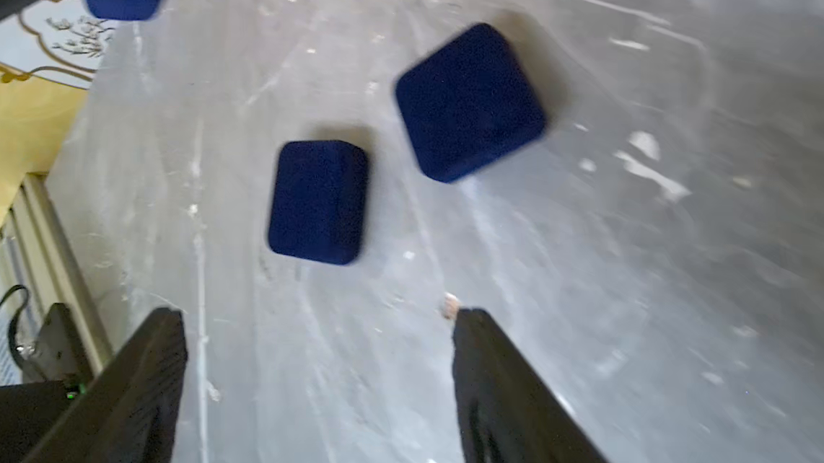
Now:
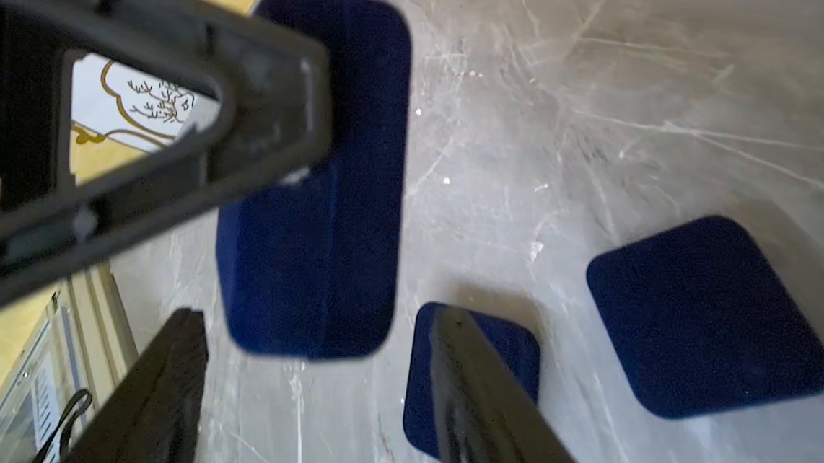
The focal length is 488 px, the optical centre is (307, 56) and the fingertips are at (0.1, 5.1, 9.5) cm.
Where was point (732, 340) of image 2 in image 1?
[475, 108]
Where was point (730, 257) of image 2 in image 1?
[482, 50]
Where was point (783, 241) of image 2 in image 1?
[530, 38]
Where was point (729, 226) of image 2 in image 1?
[485, 29]
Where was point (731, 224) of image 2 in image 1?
[487, 27]
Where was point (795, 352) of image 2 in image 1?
[515, 106]
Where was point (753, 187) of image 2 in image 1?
[516, 3]
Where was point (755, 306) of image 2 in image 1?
[493, 81]
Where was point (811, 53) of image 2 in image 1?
out of view
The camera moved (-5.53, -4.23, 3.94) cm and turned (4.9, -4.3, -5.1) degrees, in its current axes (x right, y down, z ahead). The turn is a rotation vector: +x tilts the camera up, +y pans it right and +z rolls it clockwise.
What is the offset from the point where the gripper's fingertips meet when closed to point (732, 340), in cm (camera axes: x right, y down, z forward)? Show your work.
In image 1: (475, 108)
Lens distortion: small
Corrected for the turn = (475, 108) rotated by (-4.9, 4.3, 5.1) degrees = (512, 170)
Parallax in x = 512 - 732 = -220 px
Pixels from centre = 512 - 307 = 205 px
Depth = (focal length × move right - pixels from centre × move ahead) / parallax = (488 × (-5.53) - 205 × 3.94) / (-220) = (-2698.64 - 807.7) / (-220) = -3506.34 / (-220) = 15.9 cm
Right of the camera ≈ 13.9 cm
Down from the camera ≈ 8.7 cm
Offset = (right, down, depth) - fingertips = (13.9, 8.7, 15.9) - (0.1, 5.1, 9.5) = (13.8, 3.6, 6.4) cm
Is that point where the fingertips would close? no
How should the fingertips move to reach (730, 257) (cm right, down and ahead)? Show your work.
In image 1: (482, 50)
Lens distortion: small
Corrected for the turn = (482, 50) rotated by (-4.9, 4.3, 5.1) degrees = (523, 110)
Parallax in x = 523 - 730 = -207 px
Pixels from centre = 523 - 307 = 216 px
Depth = (focal length × move right - pixels from centre × move ahead) / parallax = (488 × (-5.53) - 216 × 3.94) / (-207) = (-2698.64 - 851.04) / (-207) = -3549.68 / (-207) = 17.1 cm
Right of the camera ≈ 14.8 cm
Down from the camera ≈ 6.6 cm
Offset = (right, down, depth) - fingertips = (14.8, 6.6, 17.1) - (0.1, 5.1, 9.5) = (14.7, 1.5, 7.6) cm
Is that point where the fingertips would close? no
